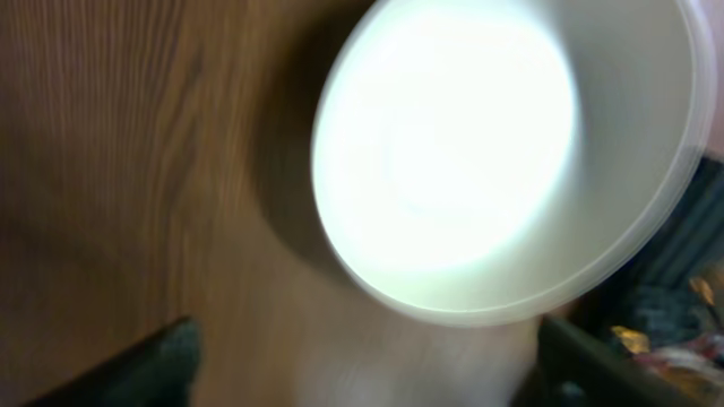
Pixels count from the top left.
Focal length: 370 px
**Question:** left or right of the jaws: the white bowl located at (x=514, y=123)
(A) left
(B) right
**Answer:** B

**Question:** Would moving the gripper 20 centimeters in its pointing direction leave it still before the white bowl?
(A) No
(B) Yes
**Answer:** A

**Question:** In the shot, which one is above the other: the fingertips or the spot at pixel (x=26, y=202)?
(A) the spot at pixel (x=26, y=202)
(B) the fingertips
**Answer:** A

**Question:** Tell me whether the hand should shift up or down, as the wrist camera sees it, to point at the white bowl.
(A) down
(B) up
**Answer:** B

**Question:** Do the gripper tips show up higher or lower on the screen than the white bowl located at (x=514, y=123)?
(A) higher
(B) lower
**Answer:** B

